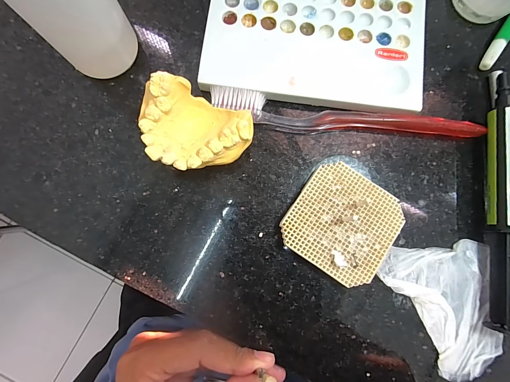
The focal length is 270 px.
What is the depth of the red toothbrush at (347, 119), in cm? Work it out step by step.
Opposite edges: (209, 93), (486, 133)
Physical size parallel to the image plane ≈ 19.2 cm
Apparent size = √((486 - 209)² + (133 - 93)²) = 280 px
Depth = focal length × physical size / apparent size = 270 × 19.2 / 280 = 18.5 cm
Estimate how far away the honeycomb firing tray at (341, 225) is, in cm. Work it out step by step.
Opposite edges: (298, 194), (387, 254)
Physical size parallel to the image plane ≈ 7.0 cm
Apparent size = √((387 - 298)² + (254 - 194)²) = 107 px
Depth = focal length × physical size / apparent size = 270 × 7.0 / 107 = 17.7 cm
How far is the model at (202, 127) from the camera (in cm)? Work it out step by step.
Opposite edges: (138, 121), (253, 121)
Physical size parallel to the image plane ≈ 7.1 cm
Apparent size = 253 - 138 = 115 px
Depth = focal length × physical size / apparent size = 270 × 7.1 / 115 = 16.7 cm
